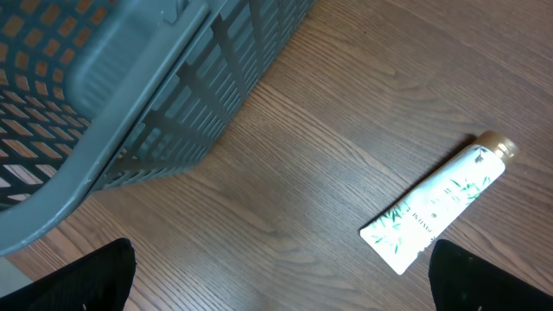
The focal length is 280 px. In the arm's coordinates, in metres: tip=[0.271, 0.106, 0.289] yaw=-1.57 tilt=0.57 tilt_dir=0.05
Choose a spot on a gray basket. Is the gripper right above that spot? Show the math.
Gray basket: pixel (162, 72)
Going straight down, the gripper lands at: (283, 206)
Gap right in the image ≈ -0.059 m
Gap up in the image ≈ 0.080 m
Image right, in the arm's axes = (cos(yaw), sin(yaw)) = (cos(-1.57), sin(-1.57)) = (0.001, -1.000)
Image up, in the arm's axes = (-sin(yaw), cos(yaw)) = (1.000, 0.001)
Move = gap right × image right + gap up × image up = -0.059 × (0.001, -1.000) + 0.080 × (1.000, 0.001) = (0.080, 0.059) m
Goal = tip + move = (0.271, 0.106) + (0.080, 0.059) = (0.351, 0.165) m
Distance to move = √(0.080² + 0.059²) = 0.099 m
Lined up (within 0.02 m)? 0.099 ≥ 0.02, so no
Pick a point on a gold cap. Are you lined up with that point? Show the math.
Gold cap: pixel (492, 139)
Going straight down, the gripper lands at: (283, 206)
Gap right in the image ≈ 0.262 m
Gap up in the image ≈ 0.087 m
Image right, in the arm's axes = (cos(yaw), sin(yaw)) = (cos(-1.57), sin(-1.57)) = (0.001, -1.000)
Image up, in the arm's axes = (-sin(yaw), cos(yaw)) = (1.000, 0.001)
Move = gap right × image right + gap up × image up = 0.262 × (0.001, -1.000) + 0.087 × (1.000, 0.001) = (0.087, -0.262) m
Goal = tip + move = (0.271, 0.106) + (0.087, -0.262) = (0.358, -0.156) m
Distance to move = √(0.087² + (-0.262)²) = 0.276 m
Lined up (within 0.02 m)? 0.276 ≥ 0.02, so no
